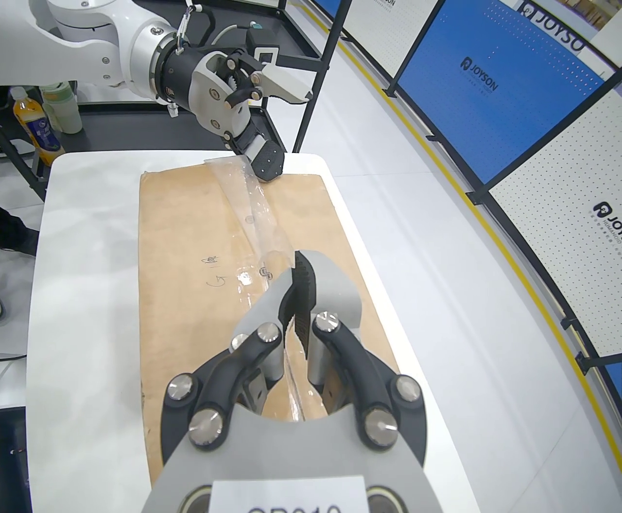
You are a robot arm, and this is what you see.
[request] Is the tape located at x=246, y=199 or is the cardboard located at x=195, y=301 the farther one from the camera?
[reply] Depth comparison of the tape located at x=246, y=199 and the cardboard located at x=195, y=301: the farther is the tape.
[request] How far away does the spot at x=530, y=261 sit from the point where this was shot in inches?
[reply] The distance between the lens and the spot at x=530, y=261 is 67 inches.
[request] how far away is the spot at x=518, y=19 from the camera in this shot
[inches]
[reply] The spot at x=518, y=19 appears at a camera distance of 51 inches.
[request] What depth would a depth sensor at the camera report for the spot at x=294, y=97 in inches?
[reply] From where the picture was taken, the spot at x=294, y=97 is about 8 inches away.
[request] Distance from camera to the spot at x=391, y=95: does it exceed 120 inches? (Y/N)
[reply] N.
